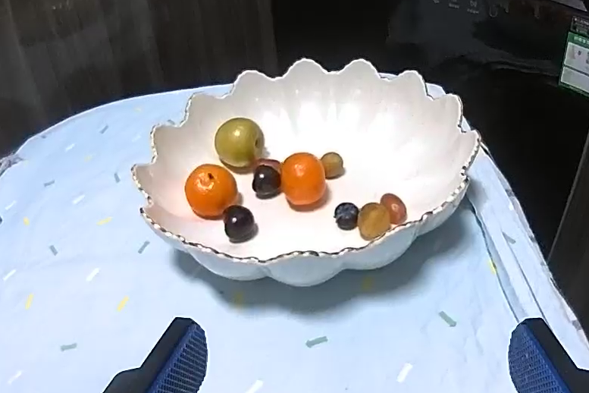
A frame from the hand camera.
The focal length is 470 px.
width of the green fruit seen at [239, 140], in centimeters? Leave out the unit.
4.6
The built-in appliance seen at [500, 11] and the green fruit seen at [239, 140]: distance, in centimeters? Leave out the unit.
32.9
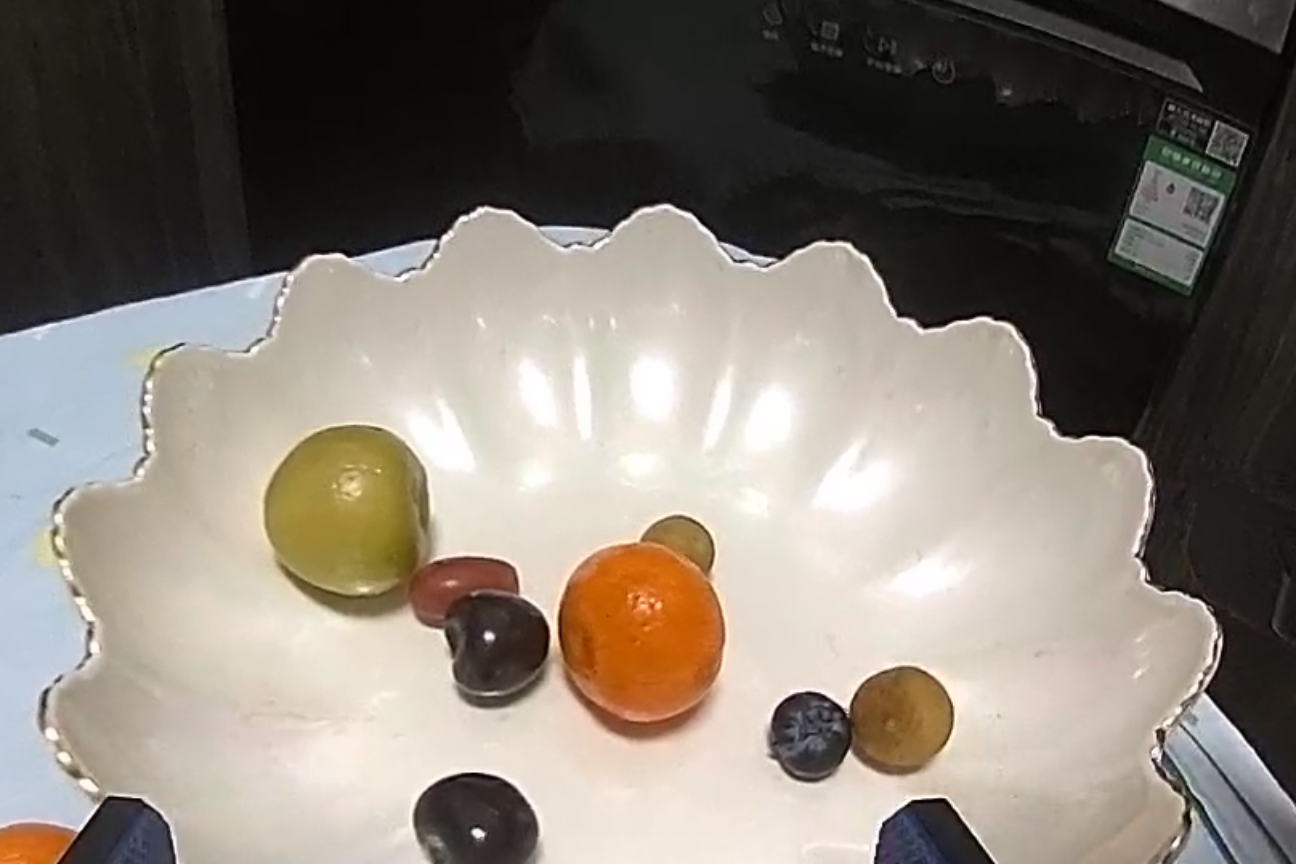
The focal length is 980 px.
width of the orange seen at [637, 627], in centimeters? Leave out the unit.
4.1
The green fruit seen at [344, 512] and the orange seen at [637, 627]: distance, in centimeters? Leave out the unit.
8.4
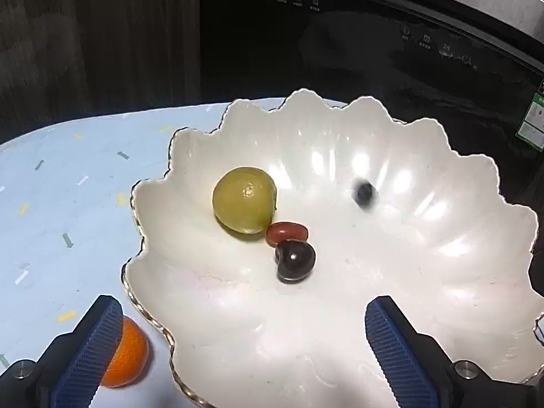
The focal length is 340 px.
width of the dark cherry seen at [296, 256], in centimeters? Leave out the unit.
2.5
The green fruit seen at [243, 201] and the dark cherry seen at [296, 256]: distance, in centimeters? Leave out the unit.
5.1
